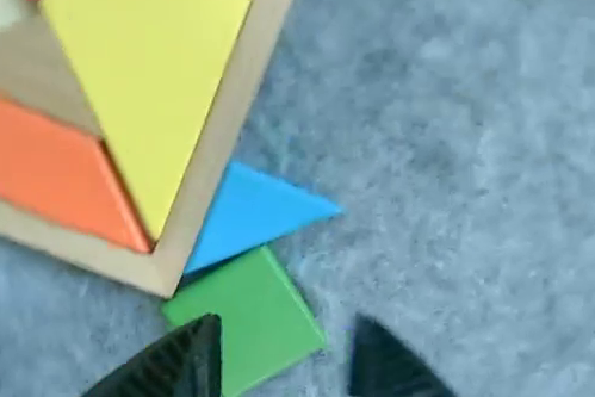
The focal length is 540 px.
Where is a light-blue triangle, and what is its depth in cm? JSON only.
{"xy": [253, 212], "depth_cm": 14.8}
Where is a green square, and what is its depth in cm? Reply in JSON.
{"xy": [247, 320], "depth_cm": 15.3}
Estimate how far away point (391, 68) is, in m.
0.152
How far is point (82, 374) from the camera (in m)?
0.163
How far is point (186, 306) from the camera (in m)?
0.152
